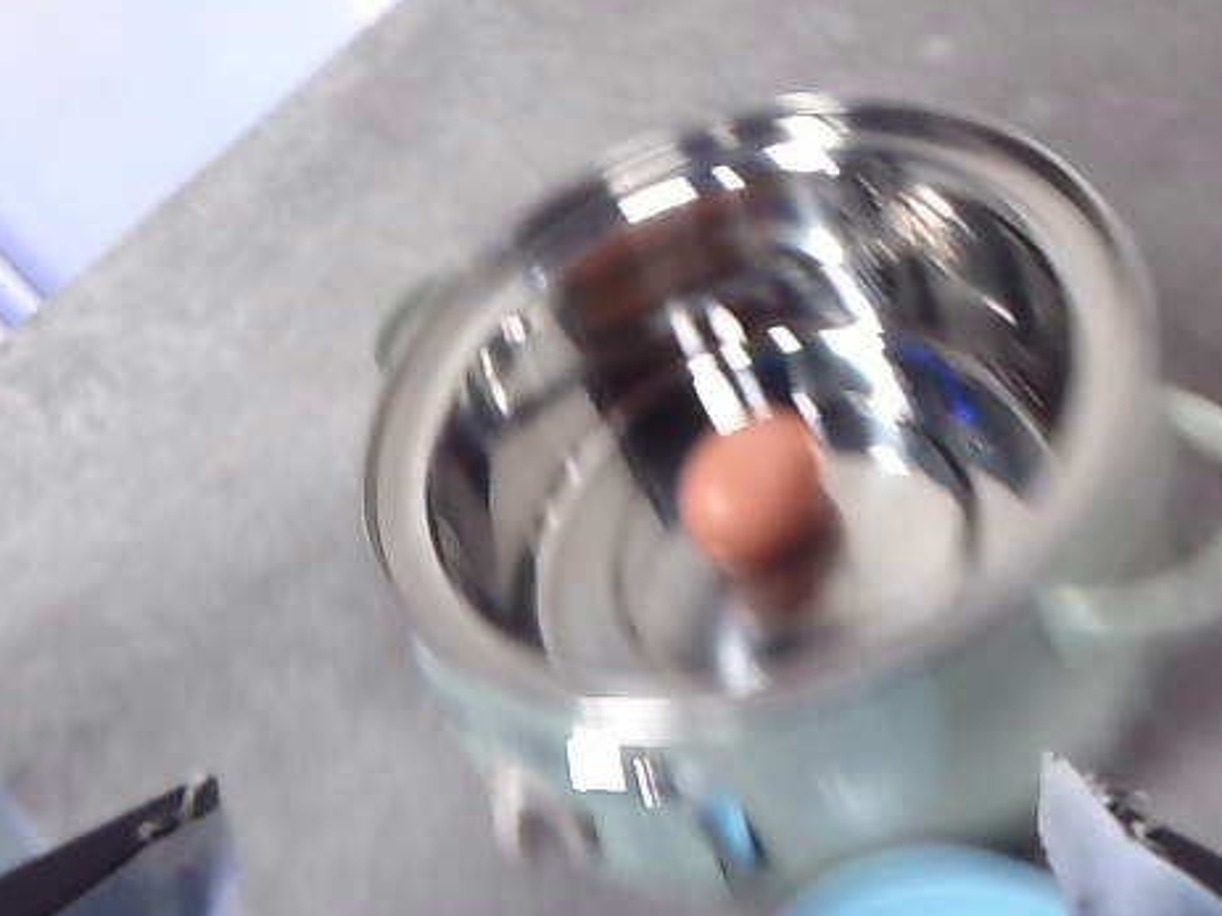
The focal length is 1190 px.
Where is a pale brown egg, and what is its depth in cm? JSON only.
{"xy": [753, 502], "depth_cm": 38.5}
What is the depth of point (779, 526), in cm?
38.9
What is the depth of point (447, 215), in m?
0.689
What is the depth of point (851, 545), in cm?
44.5
